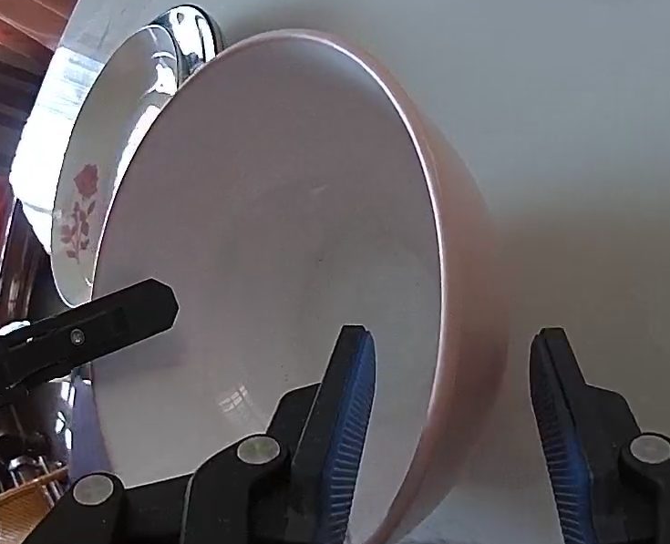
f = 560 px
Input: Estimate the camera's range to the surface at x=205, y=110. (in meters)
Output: Approximately 0.175 m.
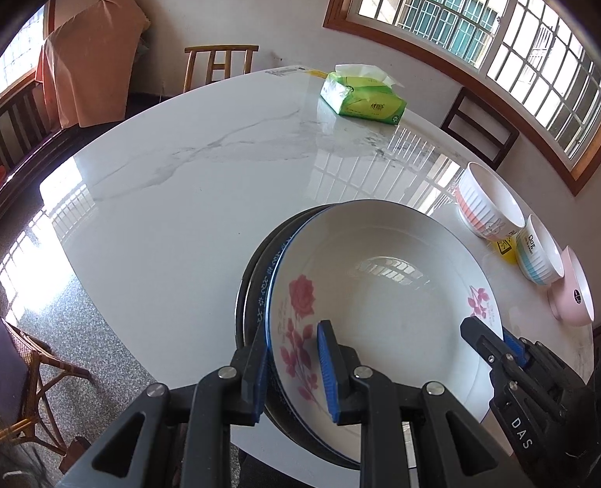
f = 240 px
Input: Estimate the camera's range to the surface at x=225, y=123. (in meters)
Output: Approximately 0.282 m.
